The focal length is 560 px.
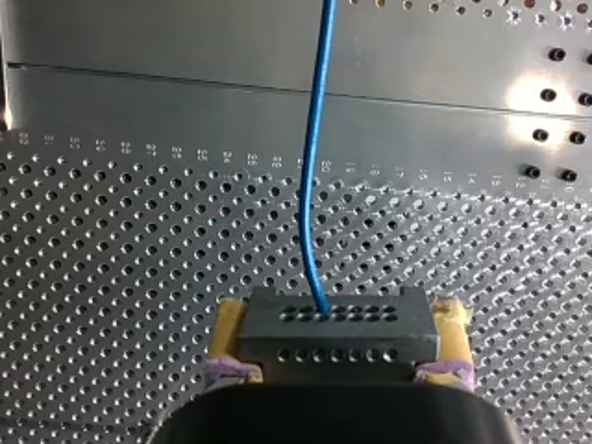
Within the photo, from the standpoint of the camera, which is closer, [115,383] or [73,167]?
[73,167]

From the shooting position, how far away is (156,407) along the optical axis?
521 millimetres

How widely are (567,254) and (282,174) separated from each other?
0.822ft

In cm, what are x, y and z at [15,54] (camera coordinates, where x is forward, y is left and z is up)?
(43.8, 20.9, 12.5)

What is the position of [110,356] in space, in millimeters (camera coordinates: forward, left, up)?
(508, 165, -120)

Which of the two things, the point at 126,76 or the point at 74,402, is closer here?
the point at 126,76

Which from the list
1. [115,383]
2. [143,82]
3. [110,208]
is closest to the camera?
[143,82]

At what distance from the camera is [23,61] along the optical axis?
439mm

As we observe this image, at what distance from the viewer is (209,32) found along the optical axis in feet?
1.397

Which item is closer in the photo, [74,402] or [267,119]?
[267,119]

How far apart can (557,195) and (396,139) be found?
0.464ft

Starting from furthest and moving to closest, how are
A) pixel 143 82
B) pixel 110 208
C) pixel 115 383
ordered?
pixel 115 383 → pixel 110 208 → pixel 143 82

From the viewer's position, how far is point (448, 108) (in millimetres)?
431

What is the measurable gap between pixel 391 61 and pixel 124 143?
8.57 inches

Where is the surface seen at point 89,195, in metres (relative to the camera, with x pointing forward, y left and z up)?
(0.466, 0.166, 0.021)

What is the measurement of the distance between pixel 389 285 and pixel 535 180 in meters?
0.148

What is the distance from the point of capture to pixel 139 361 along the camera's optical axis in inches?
20.06

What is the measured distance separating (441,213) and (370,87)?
0.118 m

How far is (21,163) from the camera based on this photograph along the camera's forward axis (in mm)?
462

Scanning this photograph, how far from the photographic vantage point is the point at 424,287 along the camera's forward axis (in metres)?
0.475

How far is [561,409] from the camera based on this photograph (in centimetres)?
50.2

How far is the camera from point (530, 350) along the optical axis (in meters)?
0.487

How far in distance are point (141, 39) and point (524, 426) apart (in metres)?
0.472
